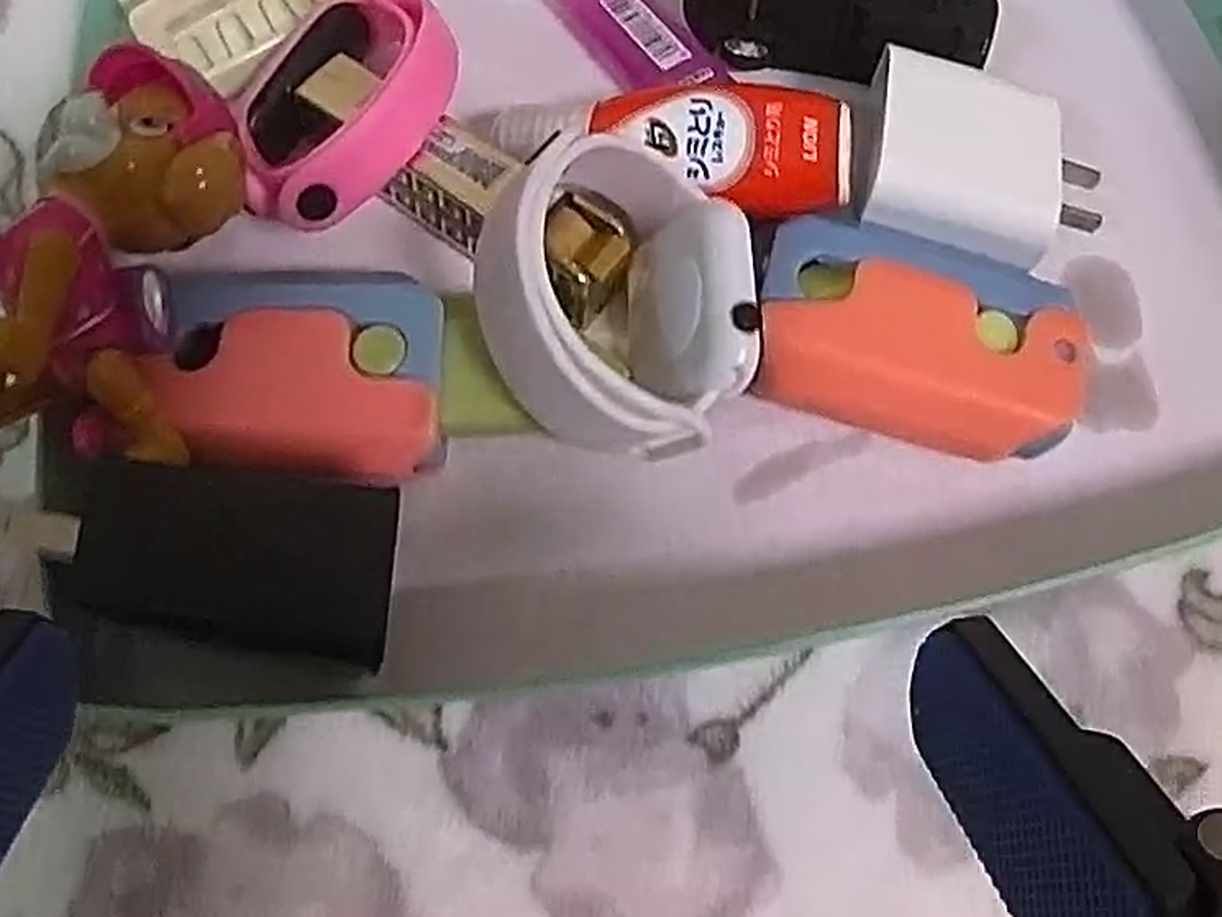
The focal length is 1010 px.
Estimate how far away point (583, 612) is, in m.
0.19
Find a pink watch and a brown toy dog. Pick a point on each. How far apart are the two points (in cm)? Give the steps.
Pink watch: at (315, 169), depth ~ 19.4 cm
Brown toy dog: at (141, 169), depth ~ 17.4 cm
Gap across the image ~ 2.9 cm
Depth gap = 19.4 - 17.4 = 2.0 cm
Distance = sqrt(gap across the image**2 + depth gap**2) = sqrt(2.9**2 + 2.0**2) = 3.5 cm
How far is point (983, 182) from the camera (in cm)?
18.9
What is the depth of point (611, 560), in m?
0.19
